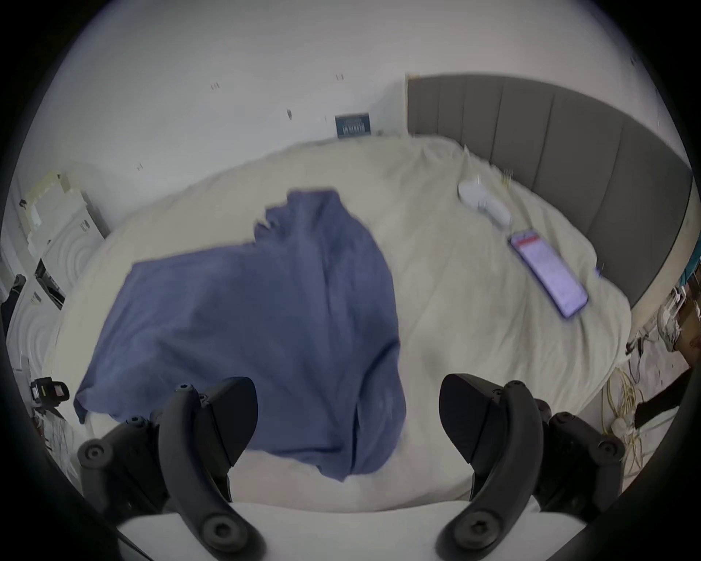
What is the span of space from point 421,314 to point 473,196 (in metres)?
0.276

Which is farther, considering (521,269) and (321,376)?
(521,269)

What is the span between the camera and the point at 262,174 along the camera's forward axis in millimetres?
584

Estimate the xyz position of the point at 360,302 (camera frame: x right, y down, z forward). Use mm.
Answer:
(10, 23, 228)

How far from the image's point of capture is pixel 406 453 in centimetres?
14.1

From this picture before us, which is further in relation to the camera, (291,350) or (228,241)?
(228,241)

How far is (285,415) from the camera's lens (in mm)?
169

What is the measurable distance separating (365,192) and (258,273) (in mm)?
261

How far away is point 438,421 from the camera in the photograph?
15.4 cm

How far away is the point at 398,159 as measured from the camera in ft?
1.635

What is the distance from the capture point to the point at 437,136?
600 millimetres

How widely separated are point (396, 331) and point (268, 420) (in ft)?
0.527

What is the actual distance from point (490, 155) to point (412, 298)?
0.491 m

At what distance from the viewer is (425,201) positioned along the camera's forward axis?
0.353 metres

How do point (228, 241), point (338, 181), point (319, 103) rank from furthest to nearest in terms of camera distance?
point (319, 103) > point (338, 181) > point (228, 241)

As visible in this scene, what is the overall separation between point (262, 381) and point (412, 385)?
0.509 ft

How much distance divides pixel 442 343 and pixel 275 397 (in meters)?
0.183

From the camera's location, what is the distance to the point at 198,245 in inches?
14.15

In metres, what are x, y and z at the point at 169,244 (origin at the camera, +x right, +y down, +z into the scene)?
(-0.456, -0.092, 0.386)

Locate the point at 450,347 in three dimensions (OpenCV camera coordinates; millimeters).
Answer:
(105, 71, 196)

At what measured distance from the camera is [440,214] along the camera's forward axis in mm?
328

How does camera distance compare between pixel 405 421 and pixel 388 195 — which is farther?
pixel 388 195

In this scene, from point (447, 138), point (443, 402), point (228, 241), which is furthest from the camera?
point (447, 138)
